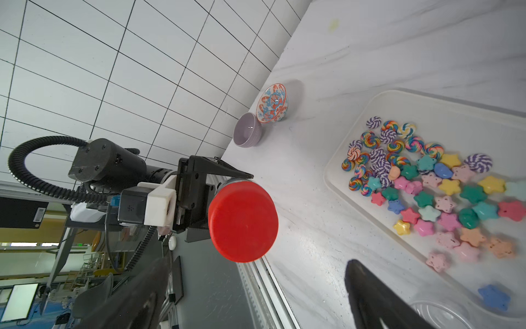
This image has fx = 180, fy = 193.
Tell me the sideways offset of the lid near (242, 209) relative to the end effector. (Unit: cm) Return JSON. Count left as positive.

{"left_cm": 1.3}

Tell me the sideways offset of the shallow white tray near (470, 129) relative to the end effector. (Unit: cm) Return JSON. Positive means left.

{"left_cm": -32.5}

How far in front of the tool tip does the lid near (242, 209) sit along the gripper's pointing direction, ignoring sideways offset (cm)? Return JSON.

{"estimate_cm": 6.9}

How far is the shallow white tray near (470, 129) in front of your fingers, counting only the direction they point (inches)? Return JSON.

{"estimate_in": 8.4}

